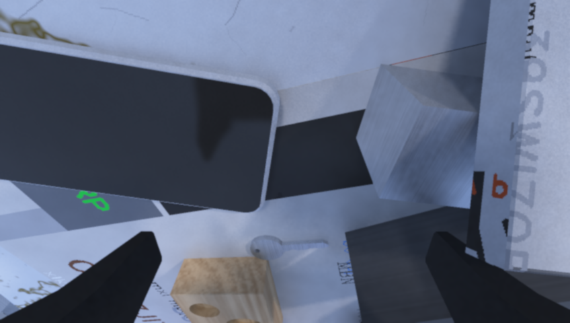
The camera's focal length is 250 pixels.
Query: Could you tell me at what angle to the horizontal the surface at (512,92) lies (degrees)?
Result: Approximately 90°
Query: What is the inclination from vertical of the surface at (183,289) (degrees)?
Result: Approximately 0°
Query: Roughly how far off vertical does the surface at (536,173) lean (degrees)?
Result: Approximately 53°
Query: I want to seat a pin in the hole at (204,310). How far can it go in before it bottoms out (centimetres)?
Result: Approximately 0.6 centimetres
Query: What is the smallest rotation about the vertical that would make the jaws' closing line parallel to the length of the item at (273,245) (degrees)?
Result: Approximately 17°
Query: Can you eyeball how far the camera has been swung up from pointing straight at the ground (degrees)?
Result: Approximately 36°
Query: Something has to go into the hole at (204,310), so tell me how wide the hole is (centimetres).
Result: Approximately 2.0 centimetres
